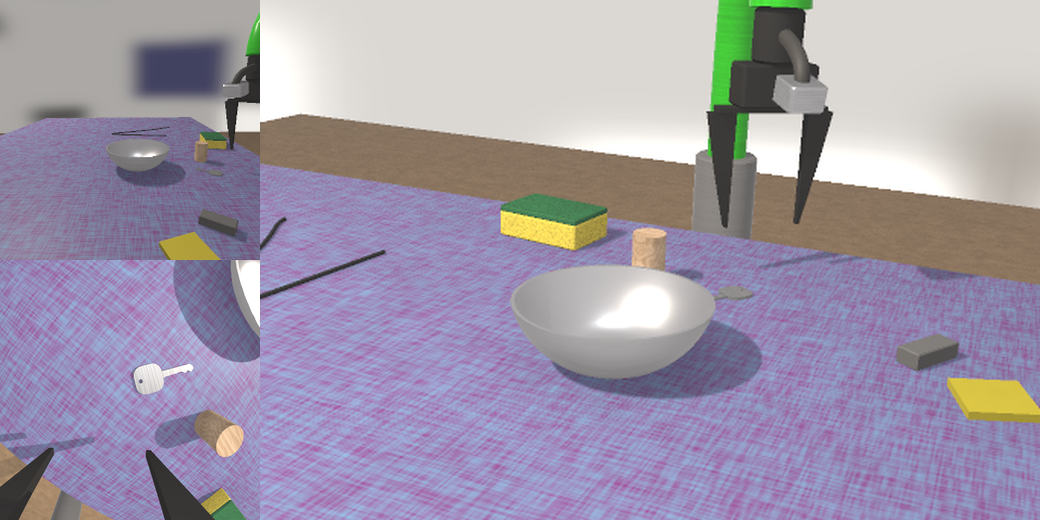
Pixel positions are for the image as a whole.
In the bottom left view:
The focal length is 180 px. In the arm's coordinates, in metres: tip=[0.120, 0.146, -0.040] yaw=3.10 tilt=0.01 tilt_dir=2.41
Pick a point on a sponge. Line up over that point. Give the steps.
Sponge: at (222, 507)
Spot straight below the gripper: (102, 429)
Offset right in the image ~ 0.155 m
Offset up in the image ~ -0.106 m
Image right, in the arm's axes = (cos(yaw), sin(yaw)) = (cos(3.10), sin(3.10)) = (-0.999, 0.042)
Image up, in the arm's axes = (-sin(yaw), cos(yaw)) = (-0.042, -0.999)
Move = offset right * image right + offset up * image up = 0.155 * (-0.999, 0.042) + (-0.106) * (-0.042, -0.999) = (-0.150, 0.112) m
Goal = tip + move = (0.120, 0.146) + (-0.150, 0.112) = (-0.030, 0.258) m
Distance to move = sqrt((-0.150)**2 + 0.112**2) = 0.187 m
Already lined up (within 0.02 m)? 0.187 >= 0.02, so no
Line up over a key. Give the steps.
Key: at (155, 376)
Spot straight below the gripper: (102, 429)
Offset right in the image ~ 0.051 m
Offset up in the image ~ 0.055 m
Image right, in the arm's axes = (cos(yaw), sin(yaw)) = (cos(3.10), sin(3.10)) = (-0.999, 0.042)
Image up, in the arm's axes = (-sin(yaw), cos(yaw)) = (-0.042, -0.999)
Move = offset right * image right + offset up * image up = 0.051 * (-0.999, 0.042) + 0.055 * (-0.042, -0.999) = (-0.053, -0.053) m
Goal = tip + move = (0.120, 0.146) + (-0.053, -0.053) = (0.067, 0.093) m
Distance to move = sqrt((-0.053)**2 + (-0.053)**2) = 0.075 m
Already lined up (within 0.02 m)? 0.075 >= 0.02, so no
